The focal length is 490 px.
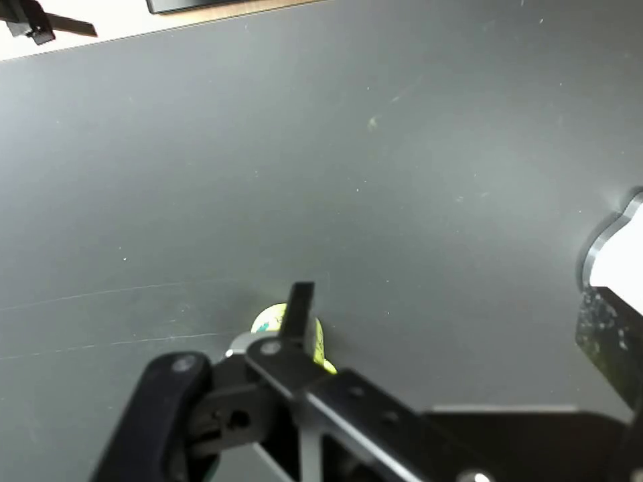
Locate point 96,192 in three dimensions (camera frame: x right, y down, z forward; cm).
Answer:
(-23.3, -5.1, 53.3)

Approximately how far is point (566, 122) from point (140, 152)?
448mm

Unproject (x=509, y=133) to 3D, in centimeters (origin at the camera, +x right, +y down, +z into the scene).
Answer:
(20.1, -11.5, 51.4)

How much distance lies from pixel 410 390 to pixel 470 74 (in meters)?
0.39

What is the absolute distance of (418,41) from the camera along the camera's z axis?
0.48m

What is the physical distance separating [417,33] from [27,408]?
623 mm

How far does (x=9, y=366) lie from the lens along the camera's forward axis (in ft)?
1.98

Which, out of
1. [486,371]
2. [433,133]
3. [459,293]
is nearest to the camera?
[433,133]

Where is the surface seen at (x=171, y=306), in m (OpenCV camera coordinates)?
(-0.172, 0.076, 0.579)

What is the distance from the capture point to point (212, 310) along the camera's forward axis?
1.906ft

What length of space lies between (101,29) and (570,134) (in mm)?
484

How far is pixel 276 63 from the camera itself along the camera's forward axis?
19.27 inches

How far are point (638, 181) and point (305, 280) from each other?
39.6cm

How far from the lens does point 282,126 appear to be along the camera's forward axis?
0.51 m

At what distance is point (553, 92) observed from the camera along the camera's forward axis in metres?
0.50

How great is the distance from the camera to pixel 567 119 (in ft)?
1.67

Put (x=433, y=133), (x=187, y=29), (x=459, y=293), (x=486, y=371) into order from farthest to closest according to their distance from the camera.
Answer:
(x=486, y=371), (x=459, y=293), (x=433, y=133), (x=187, y=29)

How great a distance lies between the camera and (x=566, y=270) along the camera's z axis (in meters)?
0.57

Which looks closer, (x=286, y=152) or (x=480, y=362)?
(x=286, y=152)

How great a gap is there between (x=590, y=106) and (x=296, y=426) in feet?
1.74

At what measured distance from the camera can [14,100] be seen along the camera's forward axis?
1.644 ft

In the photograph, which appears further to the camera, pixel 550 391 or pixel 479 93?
pixel 550 391

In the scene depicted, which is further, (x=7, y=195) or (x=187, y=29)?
(x=7, y=195)
